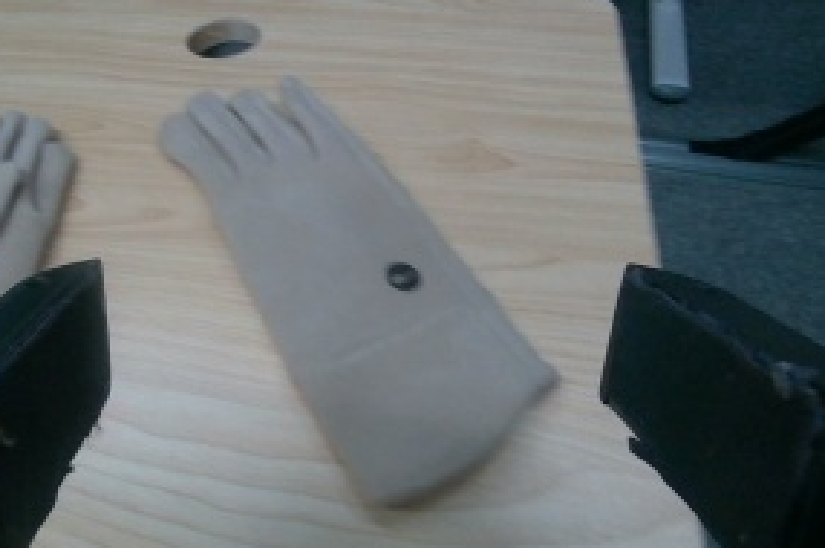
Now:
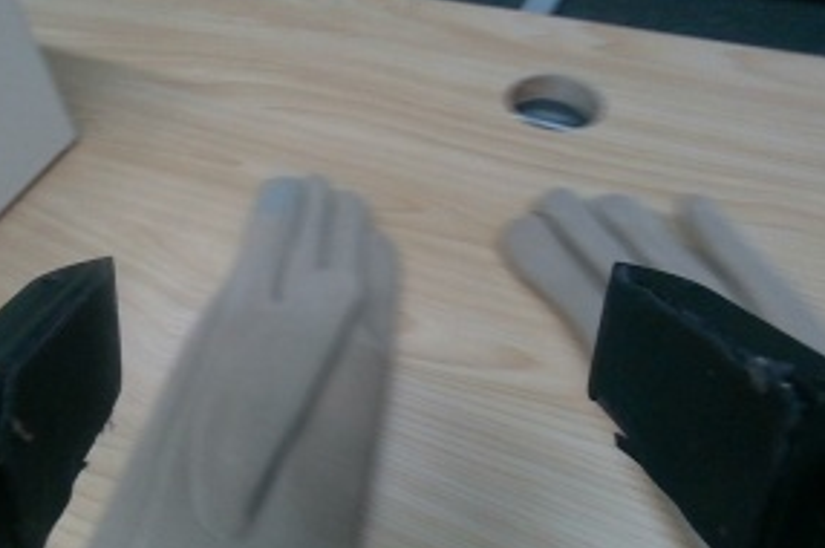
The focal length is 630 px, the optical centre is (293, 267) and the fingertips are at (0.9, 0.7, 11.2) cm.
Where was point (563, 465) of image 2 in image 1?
[182, 273]
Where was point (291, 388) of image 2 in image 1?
out of view
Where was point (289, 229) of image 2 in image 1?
out of view
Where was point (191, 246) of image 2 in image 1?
out of view
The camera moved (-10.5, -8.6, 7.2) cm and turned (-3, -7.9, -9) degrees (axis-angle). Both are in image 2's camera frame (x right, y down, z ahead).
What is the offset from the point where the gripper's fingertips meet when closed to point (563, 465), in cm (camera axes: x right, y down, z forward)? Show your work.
Same point in image 1: (182, 273)
Lens distortion: small
With the camera's turn undone = (182, 273) rotated by (3, 7.9, 9) degrees = (273, 230)
Disparity in x = 273 - 563 = -290 px
Pixels from centre = 273 - 293 = -20 px
Depth = (focal length * move right - pixels from centre * move ahead) / disparity = (630 * (-10.5) - (-20) * 7.2) / (-290) = (-6615 - (-144)) / (-290) = -6471 / (-290) = 22.3 cm
Right of the camera: about 9.7 cm
Down from the camera: about 7.1 cm
From the fingertips = (right, down, depth) - fingertips = (9.7, 7.1, 22.3) - (0.9, 0.7, 11.2) = (8.8, 6.4, 11.1) cm
Would the fingertips close on that exact spot? no
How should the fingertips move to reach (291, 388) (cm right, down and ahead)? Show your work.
Same point in image 1: out of view, so can't triangulate
Depth by eye: about 23.7 cm
Right of the camera = (x - centre x) * depth / focal length = (291 - 293) * 23.7 / 630 = -0.1 cm
Down from the camera = (y - centre y) * depth / focal length = (388 - 267) * 23.7 / 630 = 4.6 cm
From the fingertips = (right, down, depth) - fingertips = (-0.1, 4.6, 23.7) - (0.9, 0.7, 11.2) = (-1.0, 3.9, 12.5) cm
Would the fingertips close on that exact spot? no
